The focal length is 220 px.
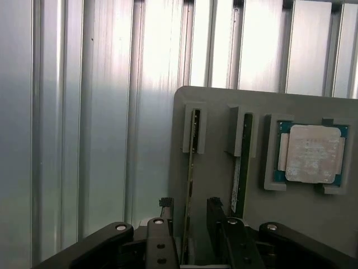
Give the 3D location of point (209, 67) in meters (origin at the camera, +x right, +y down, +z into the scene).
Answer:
(0.026, -0.057, 0.180)

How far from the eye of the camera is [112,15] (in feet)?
0.581

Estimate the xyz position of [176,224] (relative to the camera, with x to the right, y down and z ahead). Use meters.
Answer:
(-0.002, 0.071, 0.180)

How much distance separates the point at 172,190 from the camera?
0.180 m

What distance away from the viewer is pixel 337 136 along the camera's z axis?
0.534ft

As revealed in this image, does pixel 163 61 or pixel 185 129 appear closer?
pixel 185 129

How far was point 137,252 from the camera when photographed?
0.095 meters

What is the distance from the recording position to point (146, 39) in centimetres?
17.8

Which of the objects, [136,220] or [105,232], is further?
[136,220]

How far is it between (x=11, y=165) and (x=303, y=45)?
26.3 cm

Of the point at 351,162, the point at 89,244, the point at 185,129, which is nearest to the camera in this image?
the point at 89,244

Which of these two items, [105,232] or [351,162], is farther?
[351,162]

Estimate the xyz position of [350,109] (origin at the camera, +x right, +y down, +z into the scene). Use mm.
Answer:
(139, -22, 176)

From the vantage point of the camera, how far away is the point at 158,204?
0.185 metres

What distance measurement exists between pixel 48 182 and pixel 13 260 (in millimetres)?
77

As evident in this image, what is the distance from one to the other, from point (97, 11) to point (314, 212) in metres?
0.243

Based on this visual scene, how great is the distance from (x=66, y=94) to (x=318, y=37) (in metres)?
0.213

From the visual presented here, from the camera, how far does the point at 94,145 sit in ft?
0.603

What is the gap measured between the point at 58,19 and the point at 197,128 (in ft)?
0.473

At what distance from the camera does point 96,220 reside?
18.8cm

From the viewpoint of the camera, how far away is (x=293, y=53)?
179mm

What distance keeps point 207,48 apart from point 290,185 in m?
0.130

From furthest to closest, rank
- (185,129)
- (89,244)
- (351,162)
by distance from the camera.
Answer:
(351,162)
(185,129)
(89,244)
